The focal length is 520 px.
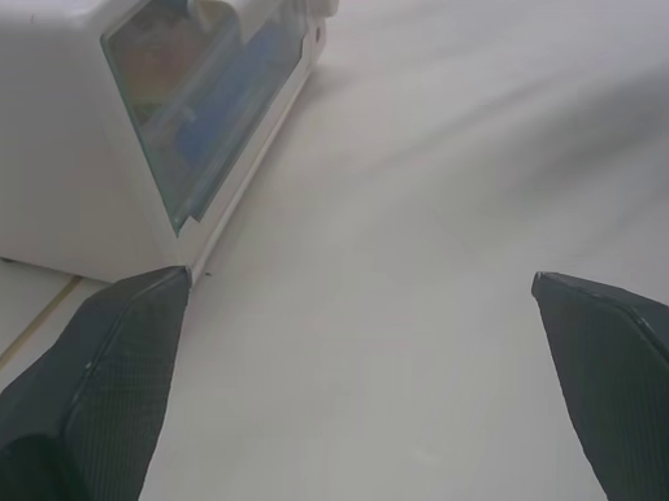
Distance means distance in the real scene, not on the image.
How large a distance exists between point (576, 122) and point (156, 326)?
0.410 meters

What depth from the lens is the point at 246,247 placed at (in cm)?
33.6

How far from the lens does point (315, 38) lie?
1.384ft

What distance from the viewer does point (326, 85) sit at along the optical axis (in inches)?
18.08

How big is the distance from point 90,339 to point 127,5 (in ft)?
0.551

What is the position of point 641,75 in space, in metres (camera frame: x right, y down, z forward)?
(0.268, -0.153, 0.447)

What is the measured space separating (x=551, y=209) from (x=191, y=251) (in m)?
0.236

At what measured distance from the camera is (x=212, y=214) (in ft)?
1.020

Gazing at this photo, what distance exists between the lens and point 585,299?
0.274 feet

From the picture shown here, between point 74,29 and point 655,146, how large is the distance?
39.1 cm

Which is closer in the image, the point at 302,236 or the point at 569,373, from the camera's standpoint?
the point at 569,373

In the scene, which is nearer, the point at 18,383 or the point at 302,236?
the point at 18,383

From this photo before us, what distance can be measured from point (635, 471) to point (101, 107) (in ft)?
0.659

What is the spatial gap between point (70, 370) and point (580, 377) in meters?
0.077

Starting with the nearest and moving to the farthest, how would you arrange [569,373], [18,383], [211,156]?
[18,383] < [569,373] < [211,156]

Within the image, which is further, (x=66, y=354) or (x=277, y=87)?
(x=277, y=87)

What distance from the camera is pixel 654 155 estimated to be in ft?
1.235

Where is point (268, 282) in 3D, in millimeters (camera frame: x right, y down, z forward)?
(-41, 20, 317)

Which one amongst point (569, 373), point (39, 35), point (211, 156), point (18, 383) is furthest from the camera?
point (211, 156)

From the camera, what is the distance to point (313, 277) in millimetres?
319

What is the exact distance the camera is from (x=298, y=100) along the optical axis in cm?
44.7

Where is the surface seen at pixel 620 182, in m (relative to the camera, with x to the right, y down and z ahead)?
(0.201, -0.048, 0.360)

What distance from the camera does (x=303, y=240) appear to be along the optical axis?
0.339 metres
